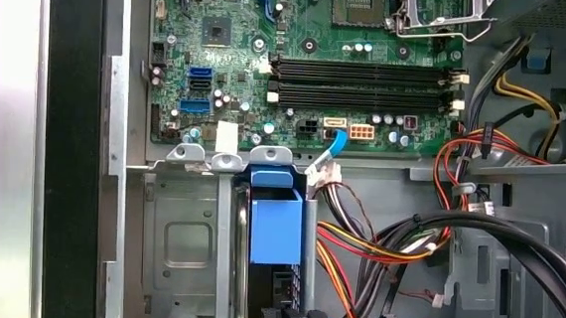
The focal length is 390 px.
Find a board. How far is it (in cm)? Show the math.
Position in the image: (212, 32)
Opposite edges: (152, 36), (462, 45)
Size in the image = sqrt((462 - 152)**2 + (45 - 36)**2) = 310 px
Actual size ~ 24.9 cm
Depth = focal length * actual size / size in the image = 390 * 24.9 / 310 = 31.3 cm
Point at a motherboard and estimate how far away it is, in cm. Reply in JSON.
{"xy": [277, 43], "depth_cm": 30.9}
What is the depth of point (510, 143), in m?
0.277
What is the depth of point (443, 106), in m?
0.310
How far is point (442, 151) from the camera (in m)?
0.306
